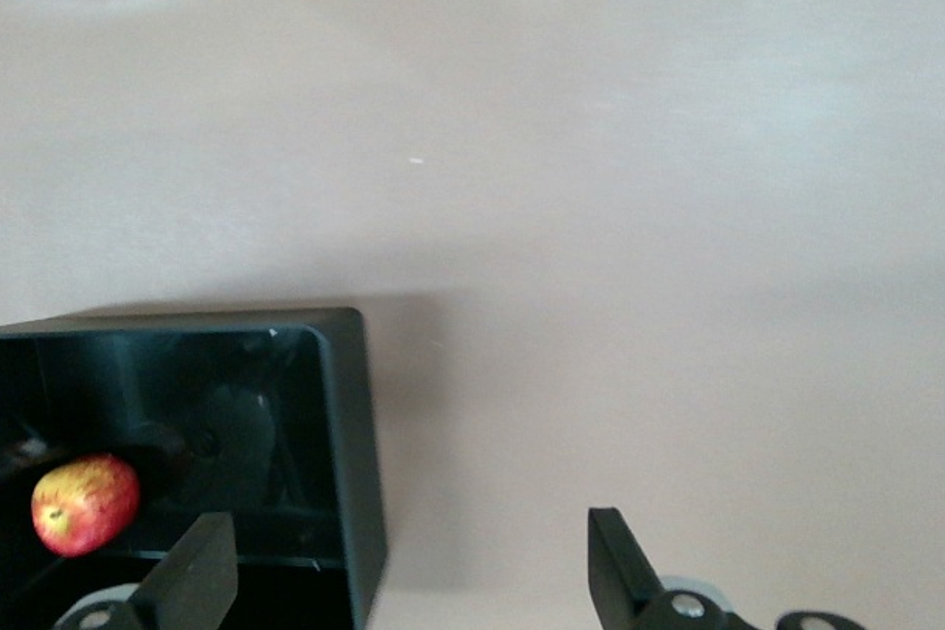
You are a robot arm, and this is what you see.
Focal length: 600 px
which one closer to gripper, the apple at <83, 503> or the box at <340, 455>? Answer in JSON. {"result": "box"}
